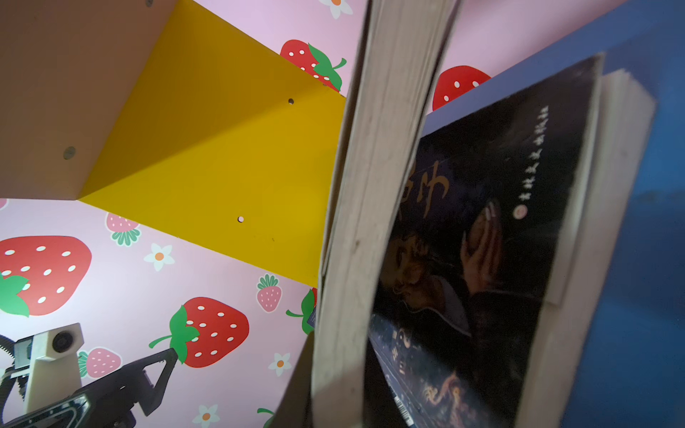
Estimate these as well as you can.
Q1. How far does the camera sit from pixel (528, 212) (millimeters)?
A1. 91 millimeters

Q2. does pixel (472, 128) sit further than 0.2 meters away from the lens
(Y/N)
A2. N

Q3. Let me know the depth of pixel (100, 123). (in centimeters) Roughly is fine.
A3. 20 centimeters

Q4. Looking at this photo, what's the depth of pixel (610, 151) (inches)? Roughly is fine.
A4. 3 inches

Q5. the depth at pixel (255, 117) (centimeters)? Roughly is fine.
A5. 25 centimeters

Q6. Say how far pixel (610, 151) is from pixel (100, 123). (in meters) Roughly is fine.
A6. 0.31 meters

